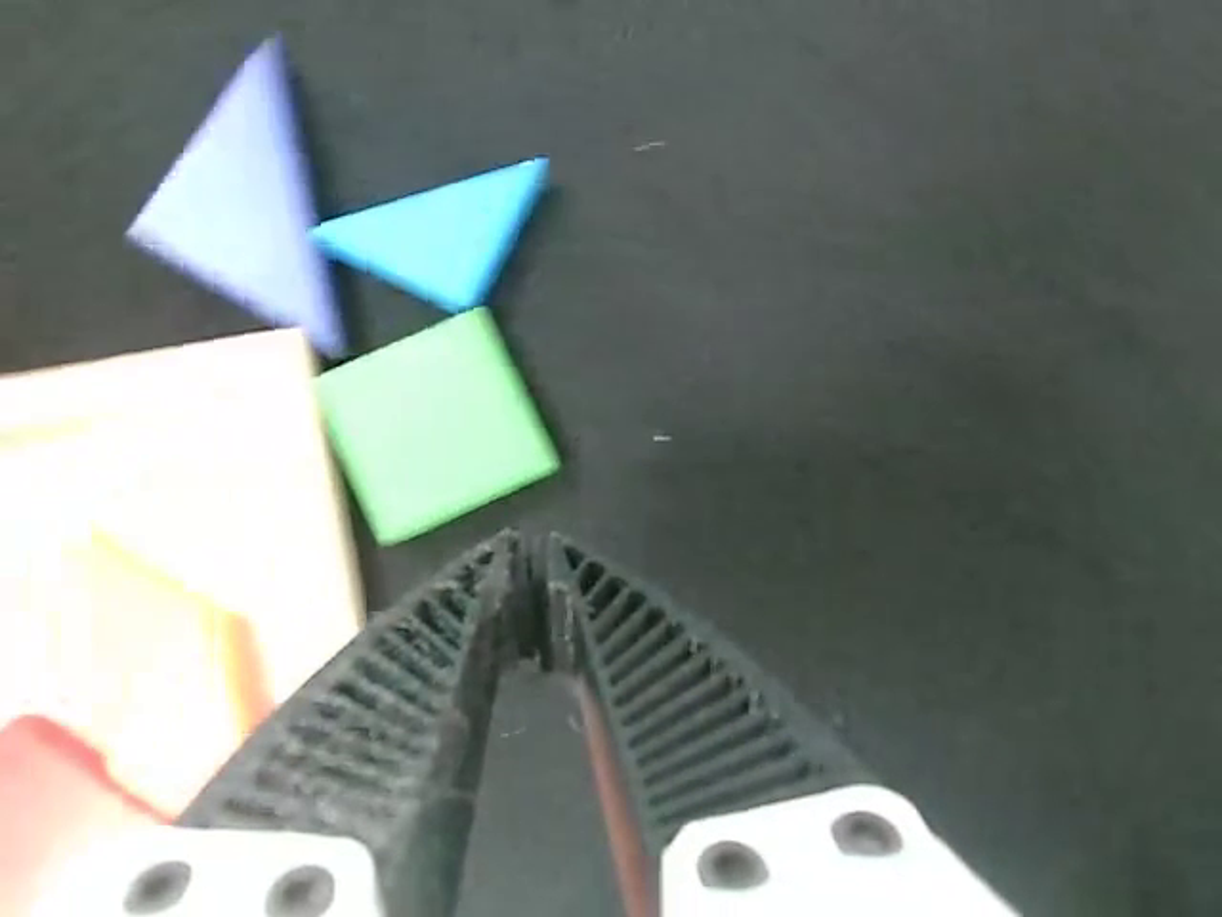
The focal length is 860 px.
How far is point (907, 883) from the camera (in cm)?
7.2
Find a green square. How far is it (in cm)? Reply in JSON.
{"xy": [434, 426], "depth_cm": 17.0}
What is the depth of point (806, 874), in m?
0.072
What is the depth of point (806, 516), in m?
0.174
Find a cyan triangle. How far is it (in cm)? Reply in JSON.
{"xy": [442, 232], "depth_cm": 17.7}
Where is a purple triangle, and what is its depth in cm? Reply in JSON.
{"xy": [239, 190], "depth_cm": 17.8}
